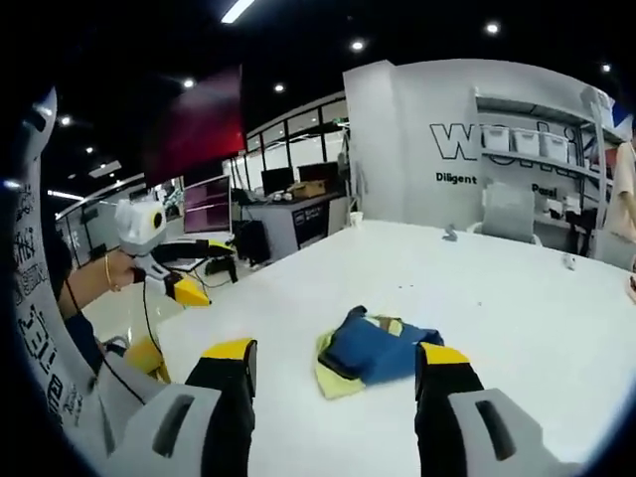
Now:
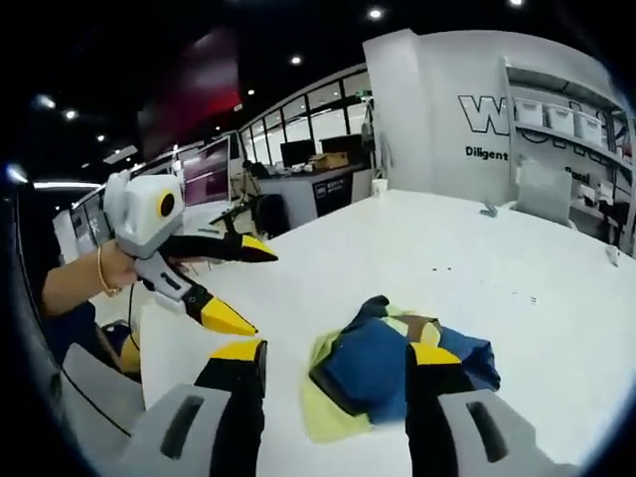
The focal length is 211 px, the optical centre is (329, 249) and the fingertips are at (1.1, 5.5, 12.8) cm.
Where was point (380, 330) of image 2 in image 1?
[361, 323]
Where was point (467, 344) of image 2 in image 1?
[421, 331]
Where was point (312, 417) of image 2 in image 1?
[324, 385]
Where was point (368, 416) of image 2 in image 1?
[361, 379]
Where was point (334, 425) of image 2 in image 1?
[339, 388]
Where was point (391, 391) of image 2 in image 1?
[373, 358]
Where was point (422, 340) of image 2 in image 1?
[390, 330]
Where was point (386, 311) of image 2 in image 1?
[364, 314]
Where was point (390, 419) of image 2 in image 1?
[375, 380]
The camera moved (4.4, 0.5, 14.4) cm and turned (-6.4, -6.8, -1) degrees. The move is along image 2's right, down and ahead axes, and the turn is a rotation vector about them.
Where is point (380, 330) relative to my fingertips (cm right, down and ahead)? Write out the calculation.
In image 1: (361, 323)
Lens distortion: small
Without the rotation = (361, 323) rotated by (6.4, 6.8, 1) degrees = (385, 300)
Disparity in y = 300 - 330 = -30 px
Pixels from centre = 300 - 249 = 51 px
Depth = (focal length * move down - pixels from centre * move ahead) / disparity = (211 * 0.5 - 51 * 14.4) / (-30) = (105.5 - 734.4) / (-30) = -628.9 / (-30) = 21.0 cm
Right of the camera ≈ 5.4 cm
Down from the camera ≈ 8.7 cm
From the fingertips = (right, down, depth) - fingertips = (5.4, 8.7, 21.0) - (1.1, 5.5, 12.8) = (4.3, 3.2, 8.2) cm
Would closing now pinch that exact spot? no
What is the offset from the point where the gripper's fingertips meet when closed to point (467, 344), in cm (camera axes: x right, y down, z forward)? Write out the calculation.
In image 1: (421, 331)
Lens distortion: too large to triangulate
Depth ≈ 19.4 cm
Right of the camera ≈ 16.5 cm
Down from the camera ≈ 11.4 cm
From the fingertips = (right, down, depth) - fingertips = (16.5, 11.4, 19.4) - (1.1, 5.5, 12.8) = (15.4, 5.9, 6.6) cm
Would closing now pinch that exact spot? no
